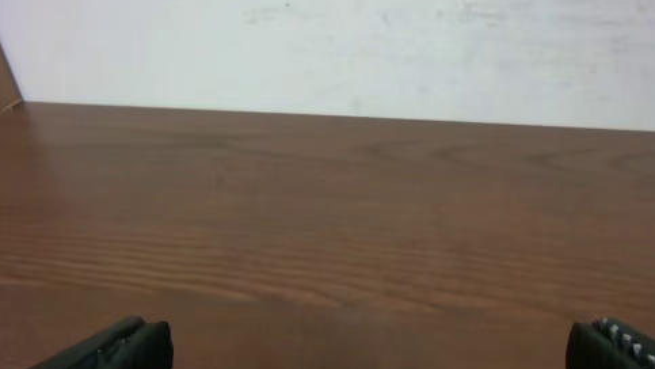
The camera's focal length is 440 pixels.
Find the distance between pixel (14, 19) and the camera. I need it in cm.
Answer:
In camera coordinates, pixel (14, 19) has a depth of 62.8 cm.
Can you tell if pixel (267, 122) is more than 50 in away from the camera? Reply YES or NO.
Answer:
NO.
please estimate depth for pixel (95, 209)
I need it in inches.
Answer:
The z-distance from the camera to pixel (95, 209) is 17.4 in.
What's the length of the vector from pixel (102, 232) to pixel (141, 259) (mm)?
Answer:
Pixel (141, 259) lies at a distance from pixel (102, 232) of about 62 mm.
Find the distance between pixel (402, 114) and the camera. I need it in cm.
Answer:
From where the picture was taken, pixel (402, 114) is about 60.6 cm away.
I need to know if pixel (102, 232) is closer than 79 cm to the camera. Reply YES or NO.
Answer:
YES.
